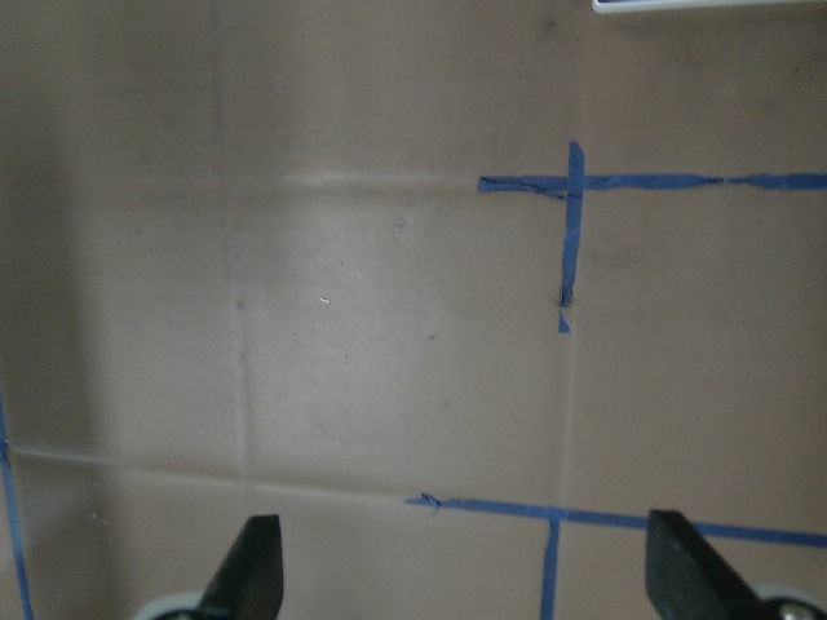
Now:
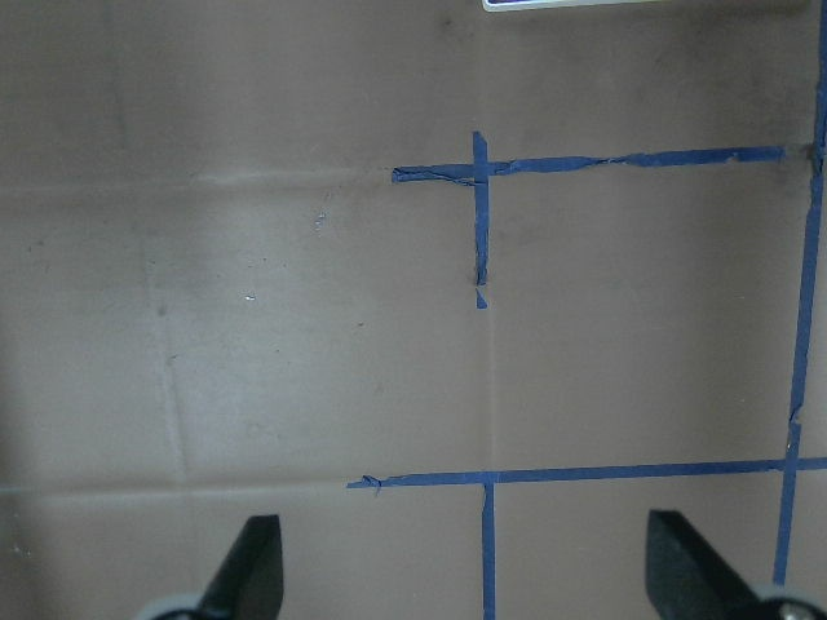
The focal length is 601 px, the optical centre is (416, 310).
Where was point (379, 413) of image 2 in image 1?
[444, 432]
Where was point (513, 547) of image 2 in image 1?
[577, 594]
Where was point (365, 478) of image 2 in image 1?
[423, 496]
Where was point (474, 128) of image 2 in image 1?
[572, 138]
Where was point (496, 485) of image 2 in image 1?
[564, 523]
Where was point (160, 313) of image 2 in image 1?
[239, 307]
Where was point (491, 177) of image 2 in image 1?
[586, 192]
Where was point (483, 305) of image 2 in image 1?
[566, 329]
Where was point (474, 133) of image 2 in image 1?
[572, 144]
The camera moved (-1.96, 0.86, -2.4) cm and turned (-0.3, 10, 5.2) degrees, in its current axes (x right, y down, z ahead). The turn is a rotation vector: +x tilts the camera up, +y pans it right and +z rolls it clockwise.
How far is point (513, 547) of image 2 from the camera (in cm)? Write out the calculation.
Same point in image 1: (577, 594)
Lens distortion: small
With the camera's turn undone = (577, 594) rotated by (0.3, -10, -5.2) degrees = (492, 570)
Disparity in y = 570 − 547 = 23 px
Pixels from centre = 570 − 310 = 260 px
Depth = (focal length × move down − pixels from centre × move ahead) ÷ disparity = (601 × 0.86 − 260 × (-2.4)) ÷ 23 = (516.86 − (-624)) ÷ 23 = 1140.86 ÷ 23 = 49.6 cm
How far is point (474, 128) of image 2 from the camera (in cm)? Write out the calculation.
Same point in image 1: (572, 138)
Lens distortion: small
With the camera's turn undone = (572, 138) rotated by (0.3, -10, -5.2) degrees = (448, 131)
Disparity in x = 448 − 474 = -26 px
Pixels from centre = 448 − 416 = 32 px
Depth = (focal length × move right − pixels from centre × move ahead) ÷ disparity = (601 × (-1.96) − 32 × (-2.4)) ÷ (-26) = (-1177.96 − (-76.8)) ÷ (-26) = -1101.16 ÷ (-26) = 42.4 cm
